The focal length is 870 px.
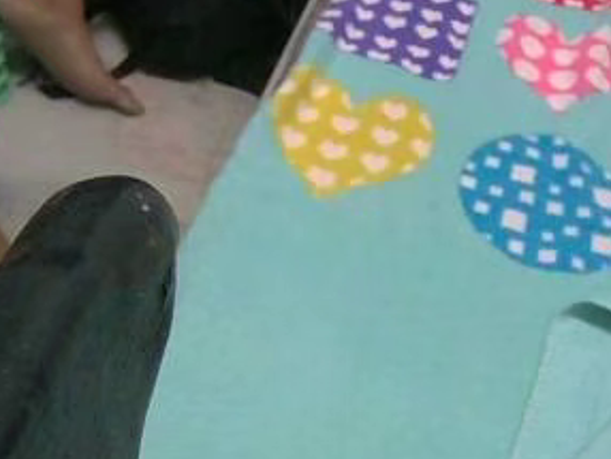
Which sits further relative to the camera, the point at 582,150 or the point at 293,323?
the point at 582,150

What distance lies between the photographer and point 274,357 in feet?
1.575

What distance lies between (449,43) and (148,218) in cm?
65.4

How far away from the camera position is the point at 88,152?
3.773 feet

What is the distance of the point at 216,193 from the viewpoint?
555mm

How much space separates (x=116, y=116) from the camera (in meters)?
1.202

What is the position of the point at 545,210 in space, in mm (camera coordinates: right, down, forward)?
(168, -13, 588)

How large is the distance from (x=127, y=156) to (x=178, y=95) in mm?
145

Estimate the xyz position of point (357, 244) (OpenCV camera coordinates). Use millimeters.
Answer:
(35, 9, 545)

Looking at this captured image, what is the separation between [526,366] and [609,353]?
54mm

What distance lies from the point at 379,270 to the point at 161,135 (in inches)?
28.18

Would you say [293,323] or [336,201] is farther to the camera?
[336,201]

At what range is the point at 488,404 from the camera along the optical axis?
0.474 m

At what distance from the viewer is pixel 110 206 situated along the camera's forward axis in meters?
0.090

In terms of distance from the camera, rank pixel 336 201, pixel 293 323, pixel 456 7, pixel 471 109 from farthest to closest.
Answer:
1. pixel 456 7
2. pixel 471 109
3. pixel 336 201
4. pixel 293 323

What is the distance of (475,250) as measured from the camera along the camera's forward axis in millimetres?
554

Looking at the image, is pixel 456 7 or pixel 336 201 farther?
pixel 456 7

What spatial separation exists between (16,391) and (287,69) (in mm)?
605

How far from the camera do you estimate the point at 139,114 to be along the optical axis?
1212 mm

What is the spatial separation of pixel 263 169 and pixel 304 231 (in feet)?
0.188

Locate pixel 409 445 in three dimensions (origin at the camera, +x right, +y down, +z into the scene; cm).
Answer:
(5.5, 11.2, 45.2)

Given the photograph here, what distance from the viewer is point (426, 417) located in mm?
465

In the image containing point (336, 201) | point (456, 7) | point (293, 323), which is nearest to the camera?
point (293, 323)
